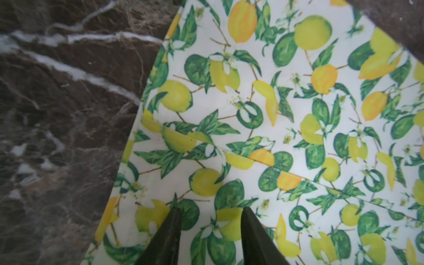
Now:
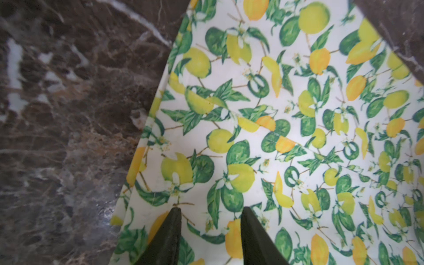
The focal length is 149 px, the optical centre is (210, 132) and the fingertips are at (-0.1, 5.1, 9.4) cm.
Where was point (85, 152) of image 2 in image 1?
[62, 248]
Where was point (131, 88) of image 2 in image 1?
[112, 166]
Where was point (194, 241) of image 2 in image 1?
out of view
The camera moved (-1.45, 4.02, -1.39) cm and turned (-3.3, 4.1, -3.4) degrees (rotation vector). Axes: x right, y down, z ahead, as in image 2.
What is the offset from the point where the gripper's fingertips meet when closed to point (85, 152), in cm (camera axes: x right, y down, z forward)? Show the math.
In image 1: (62, 248)
Lens distortion: small
Corrected for the turn = (62, 248) rotated by (3.3, -4.1, 3.4) degrees = (39, 234)
Shift in y = 234 − 152 = 82 px
Pixels from centre = 234 − 132 = 102 px
Depth = (focal length × move down − pixels from centre × move ahead) ÷ shift = (149 × 4.02 − 102 × (-1.39)) ÷ 82 = (598.98 − (-141.78)) ÷ 82 = 740.76 ÷ 82 = 9.0 cm
Right of the camera = (x − centre x) × depth ÷ focal length = (85 − 210) × 9.0 ÷ 149 = -7.6 cm
Down from the camera = (y − centre y) × depth ÷ focal length = (152 − 132) × 9.0 ÷ 149 = 1.2 cm
Offset = (right, down, depth) − fingertips = (-7.6, 1.2, 9.0) − (-0.1, 5.1, 9.4) = (-7.5, -3.9, -0.4) cm
Between the fingers? no
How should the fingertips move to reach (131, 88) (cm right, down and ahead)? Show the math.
In image 1: (112, 166)
Lens distortion: small
Corrected for the turn = (112, 166) rotated by (3.3, -4.1, 3.4) degrees = (95, 152)
Shift in y = 152 − 88 = 64 px
Pixels from centre = 152 − 132 = 20 px
Depth = (focal length × move down − pixels from centre × move ahead) ÷ shift = (149 × 4.02 − 20 × (-1.39)) ÷ 64 = (598.98 − (-27.8)) ÷ 64 = 626.78 ÷ 64 = 9.8 cm
Right of the camera ≈ -5.2 cm
Down from the camera ≈ -2.7 cm
Offset = (right, down, depth) − fingertips = (-5.2, -2.7, 9.8) − (-0.1, 5.1, 9.4) = (-5.1, -7.8, 0.4) cm
Between the fingers? no
